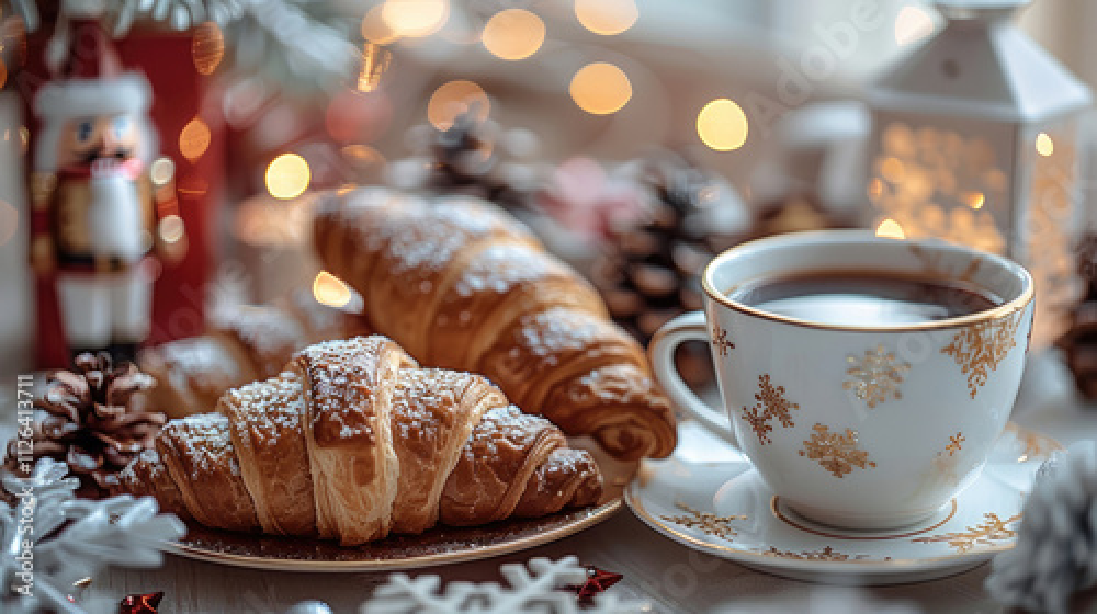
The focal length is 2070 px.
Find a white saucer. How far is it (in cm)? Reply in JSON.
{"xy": [828, 553], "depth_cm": 63.4}
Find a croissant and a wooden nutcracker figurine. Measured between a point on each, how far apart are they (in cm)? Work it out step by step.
Croissant: pixel (360, 450), depth ≈ 62.3 cm
Wooden nutcracker figurine: pixel (102, 194), depth ≈ 75.5 cm
Gap in the image plane ≈ 13.6 cm
Depth gap = 75.5 - 62.3 = 13.2 cm
Total distance = sqrt(gap in the image plane^2 + depth gap^2) = sqrt(13.6^2 + 13.2^2) = 19.0 cm
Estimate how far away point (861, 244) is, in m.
0.694
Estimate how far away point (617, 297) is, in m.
0.811
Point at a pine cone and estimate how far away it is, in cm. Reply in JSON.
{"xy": [668, 244], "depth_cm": 82.2}
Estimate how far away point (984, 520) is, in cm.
65.0
